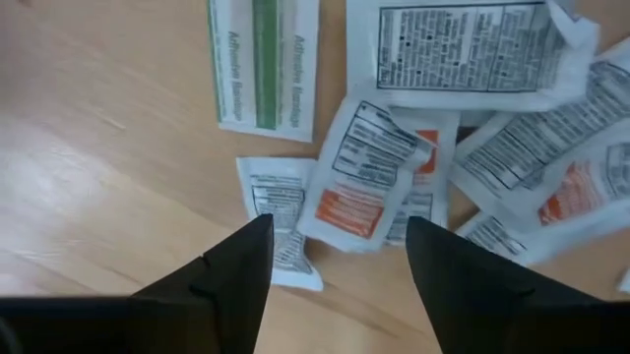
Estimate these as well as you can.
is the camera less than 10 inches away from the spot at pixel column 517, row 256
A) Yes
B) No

A

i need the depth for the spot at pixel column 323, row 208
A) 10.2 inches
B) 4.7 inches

B

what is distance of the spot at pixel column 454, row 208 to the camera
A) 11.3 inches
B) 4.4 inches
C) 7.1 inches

B

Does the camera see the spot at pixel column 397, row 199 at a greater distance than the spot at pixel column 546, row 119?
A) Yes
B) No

A

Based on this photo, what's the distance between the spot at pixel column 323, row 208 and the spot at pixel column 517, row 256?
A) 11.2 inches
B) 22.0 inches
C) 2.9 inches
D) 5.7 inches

C

